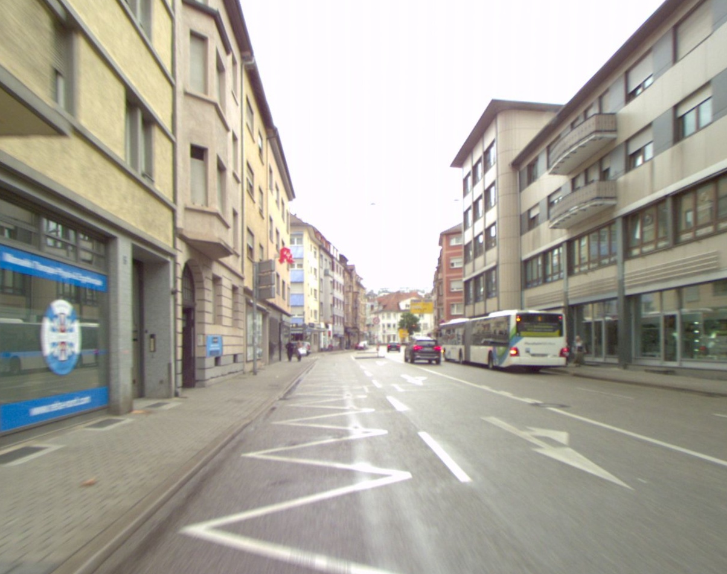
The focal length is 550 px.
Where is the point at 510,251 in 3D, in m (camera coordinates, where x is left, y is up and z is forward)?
(-10.06, 2.27, 39.59)

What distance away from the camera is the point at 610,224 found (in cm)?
2725

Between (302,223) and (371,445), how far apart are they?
5719 centimetres

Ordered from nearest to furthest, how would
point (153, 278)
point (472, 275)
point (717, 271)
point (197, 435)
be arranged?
point (197, 435)
point (153, 278)
point (717, 271)
point (472, 275)

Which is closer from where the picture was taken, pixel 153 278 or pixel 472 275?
pixel 153 278

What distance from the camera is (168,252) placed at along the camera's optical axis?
42.6ft

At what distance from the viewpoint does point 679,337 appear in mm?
21630

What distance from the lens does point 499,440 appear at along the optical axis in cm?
867

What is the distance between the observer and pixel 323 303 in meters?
76.5

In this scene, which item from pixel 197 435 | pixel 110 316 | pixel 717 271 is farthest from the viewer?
pixel 717 271

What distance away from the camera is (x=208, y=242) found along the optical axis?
1528 centimetres

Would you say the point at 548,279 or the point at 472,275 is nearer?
the point at 548,279

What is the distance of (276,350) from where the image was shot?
35.6 meters

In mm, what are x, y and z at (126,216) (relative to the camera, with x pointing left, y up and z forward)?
(4760, 1375, 10869)

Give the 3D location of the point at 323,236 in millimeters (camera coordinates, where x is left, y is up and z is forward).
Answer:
(6107, 6825, 78530)

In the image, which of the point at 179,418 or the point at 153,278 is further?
the point at 153,278

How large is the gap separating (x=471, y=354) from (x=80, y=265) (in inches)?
1022

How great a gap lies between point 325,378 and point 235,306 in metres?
4.89

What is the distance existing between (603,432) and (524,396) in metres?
5.58

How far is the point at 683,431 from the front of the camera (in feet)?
30.6

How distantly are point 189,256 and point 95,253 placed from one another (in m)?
5.22

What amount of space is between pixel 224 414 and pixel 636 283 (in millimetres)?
19629

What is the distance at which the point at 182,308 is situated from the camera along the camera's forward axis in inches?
562
